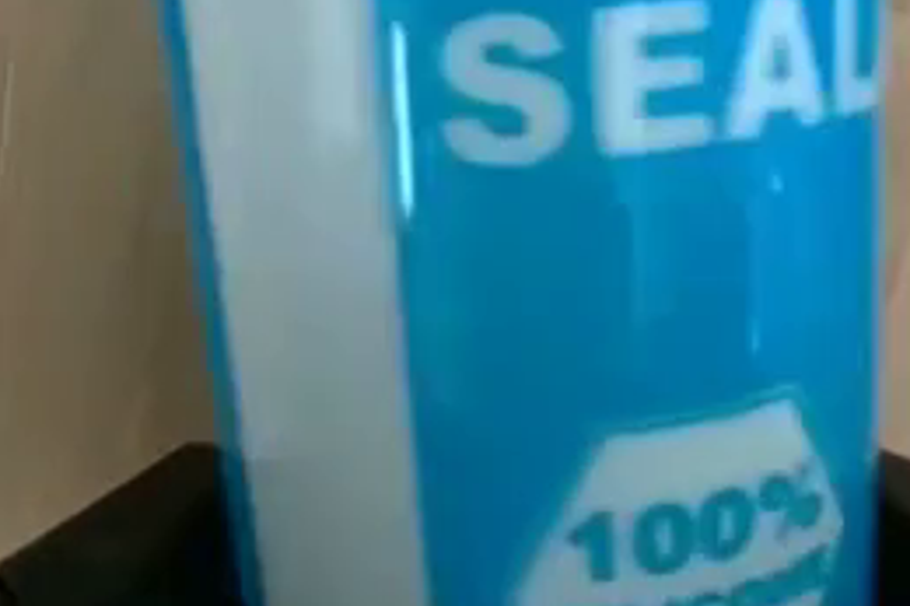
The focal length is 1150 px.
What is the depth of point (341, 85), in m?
0.061
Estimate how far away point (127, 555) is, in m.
0.078
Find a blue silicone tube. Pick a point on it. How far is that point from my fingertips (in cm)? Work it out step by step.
Where the fingertips would meet: at (520, 475), depth ≈ 10.9 cm
Blue silicone tube: at (512, 274), depth ≈ 6.2 cm
Ahead = object depth − fingertip depth = 6.2 − 10.9 = -4.7 cm
Right of the fingertips ≈ -0.5 cm
Down from the fingertips ≈ -1.9 cm
Distance = √(ahead² + right² + down²) = √((-4.7)² + (-0.5)² + (-1.9)²) = 5.1 cm
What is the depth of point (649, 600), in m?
0.066
